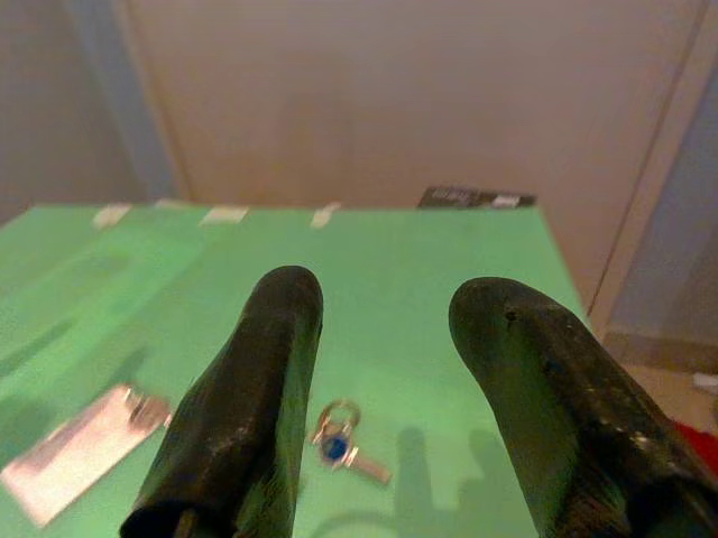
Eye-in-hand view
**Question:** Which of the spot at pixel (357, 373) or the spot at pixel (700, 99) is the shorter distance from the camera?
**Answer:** I'd say the spot at pixel (357, 373).

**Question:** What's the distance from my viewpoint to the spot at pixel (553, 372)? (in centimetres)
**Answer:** That's 6.4 centimeters.

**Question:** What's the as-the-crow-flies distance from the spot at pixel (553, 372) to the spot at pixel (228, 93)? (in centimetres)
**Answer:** I get 88.4 centimeters.

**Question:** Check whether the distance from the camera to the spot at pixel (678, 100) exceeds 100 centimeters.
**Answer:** no

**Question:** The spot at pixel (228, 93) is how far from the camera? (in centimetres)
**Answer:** 83.6 centimeters.

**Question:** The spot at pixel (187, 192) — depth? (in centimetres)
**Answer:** The camera is 97.5 centimeters from the spot at pixel (187, 192).

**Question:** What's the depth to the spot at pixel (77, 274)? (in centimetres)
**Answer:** 45.5 centimeters from the camera.

